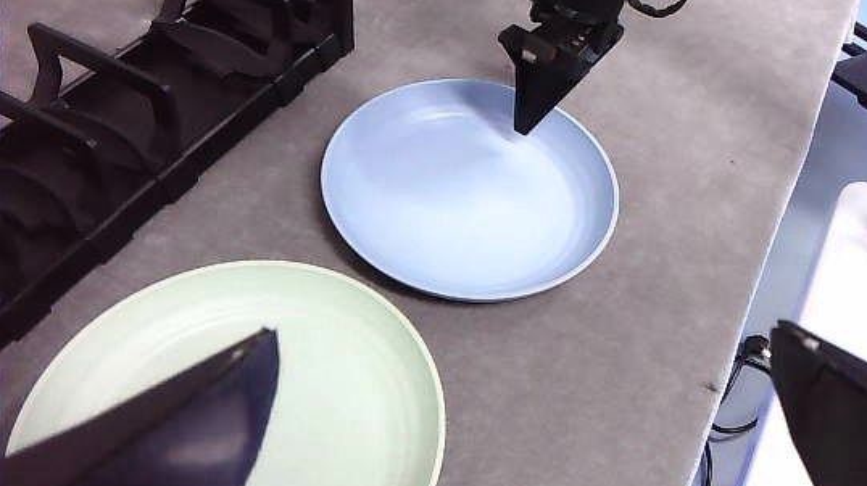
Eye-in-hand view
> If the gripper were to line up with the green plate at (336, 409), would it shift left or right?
To bring the tool in line with the green plate at (336, 409), nudge it left.
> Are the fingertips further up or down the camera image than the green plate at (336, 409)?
In the camera image, the fingertips appear further up.
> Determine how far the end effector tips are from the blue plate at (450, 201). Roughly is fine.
The distance from the fingertips to the blue plate at (450, 201) is 38 cm.
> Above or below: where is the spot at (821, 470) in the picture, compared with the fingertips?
In the picture, the spot at (821, 470) is below the fingertips.
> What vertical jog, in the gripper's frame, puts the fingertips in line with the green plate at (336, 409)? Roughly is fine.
The up/down move of the end effector in its own frame that lines it up with the green plate at (336, 409) is 17 cm down.
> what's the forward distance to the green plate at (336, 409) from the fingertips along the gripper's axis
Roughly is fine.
The along-axis distance from the fingertips to the green plate at (336, 409) works out to 21 cm.
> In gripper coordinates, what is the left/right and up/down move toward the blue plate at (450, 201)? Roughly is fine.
The sideways and vertical offset from the gripper's axis to the blue plate at (450, 201) is 5 cm left and 11 cm down.
